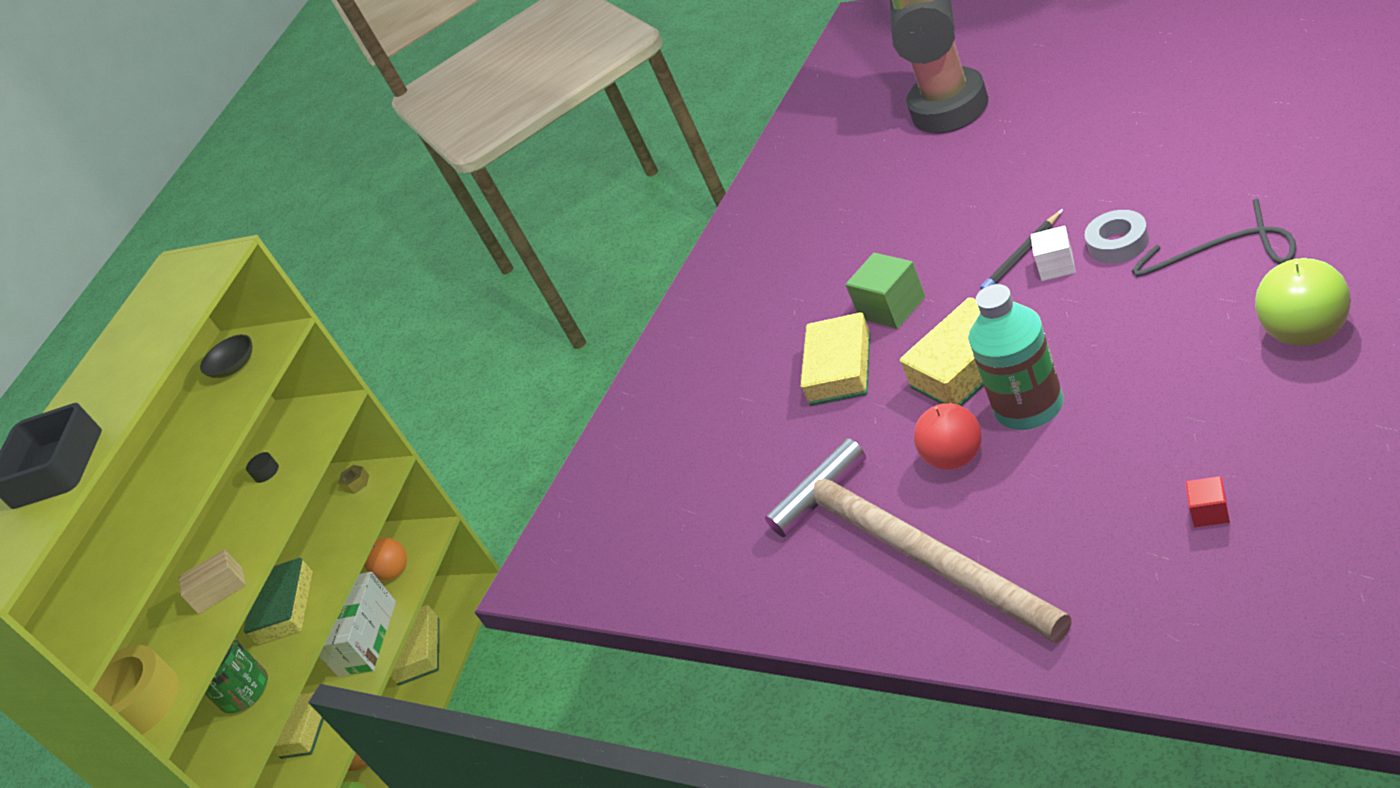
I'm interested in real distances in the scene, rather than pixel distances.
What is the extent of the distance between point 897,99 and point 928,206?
9.38 inches

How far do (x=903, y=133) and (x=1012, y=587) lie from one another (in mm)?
737

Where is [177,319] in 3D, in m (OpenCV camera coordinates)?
(-0.675, -0.096, 1.883)

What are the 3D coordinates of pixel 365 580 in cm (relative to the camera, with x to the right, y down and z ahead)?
(-50.1, 27.9, 218.0)

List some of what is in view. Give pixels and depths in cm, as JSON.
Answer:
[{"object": "block", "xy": [1207, 502], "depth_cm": 116.3}]

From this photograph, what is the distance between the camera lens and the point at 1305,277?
1.238 metres

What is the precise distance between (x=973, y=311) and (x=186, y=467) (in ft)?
3.509

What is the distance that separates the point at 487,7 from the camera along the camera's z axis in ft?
13.619

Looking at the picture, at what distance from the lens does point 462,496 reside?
2612 mm

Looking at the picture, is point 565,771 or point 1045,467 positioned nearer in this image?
point 565,771

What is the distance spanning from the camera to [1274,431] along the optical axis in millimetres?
1224

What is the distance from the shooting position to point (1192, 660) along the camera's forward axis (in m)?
1.100

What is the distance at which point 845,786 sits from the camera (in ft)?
6.191

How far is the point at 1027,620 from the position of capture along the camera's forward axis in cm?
115.9

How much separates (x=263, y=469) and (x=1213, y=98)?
133.9cm

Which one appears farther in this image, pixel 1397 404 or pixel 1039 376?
pixel 1039 376

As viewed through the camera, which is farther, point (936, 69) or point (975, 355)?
point (936, 69)

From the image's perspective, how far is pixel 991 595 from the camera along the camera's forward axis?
1186 mm
